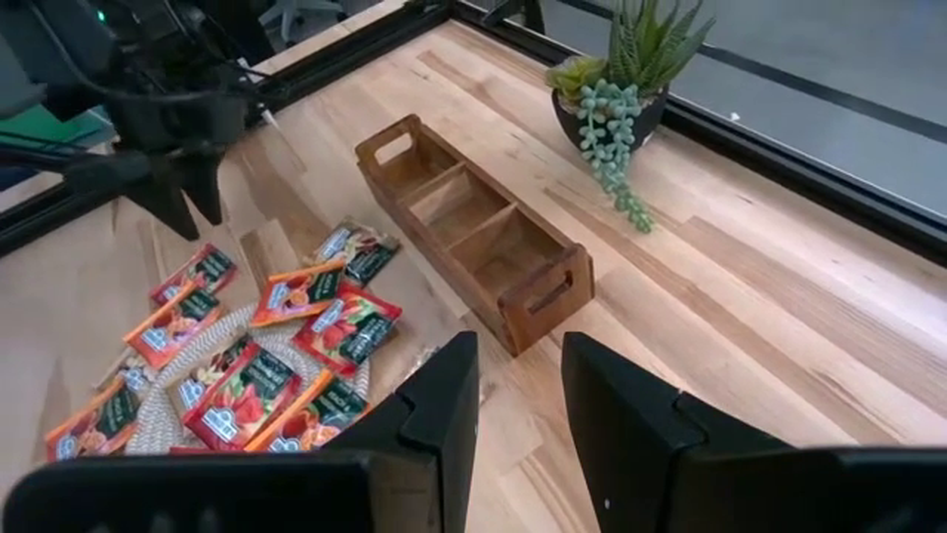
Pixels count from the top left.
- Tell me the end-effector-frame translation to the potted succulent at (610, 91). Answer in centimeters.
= right: 9.2, up: 5.3, forward: 31.7
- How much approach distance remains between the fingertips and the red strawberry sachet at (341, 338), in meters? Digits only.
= 0.234
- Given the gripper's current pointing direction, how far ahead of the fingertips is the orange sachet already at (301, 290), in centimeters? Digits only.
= 28.7
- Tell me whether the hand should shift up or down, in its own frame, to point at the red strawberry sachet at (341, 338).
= down
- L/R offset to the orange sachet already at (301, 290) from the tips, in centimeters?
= left: 16.9
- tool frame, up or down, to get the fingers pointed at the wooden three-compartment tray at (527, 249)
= down
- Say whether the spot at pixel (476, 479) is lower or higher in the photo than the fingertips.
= Lower.
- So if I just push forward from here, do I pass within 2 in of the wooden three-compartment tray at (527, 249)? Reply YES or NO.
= NO.
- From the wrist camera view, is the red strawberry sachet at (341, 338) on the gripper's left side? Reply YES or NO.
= YES.
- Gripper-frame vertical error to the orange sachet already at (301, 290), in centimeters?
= down: 11.0
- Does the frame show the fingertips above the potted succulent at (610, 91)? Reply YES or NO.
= NO.
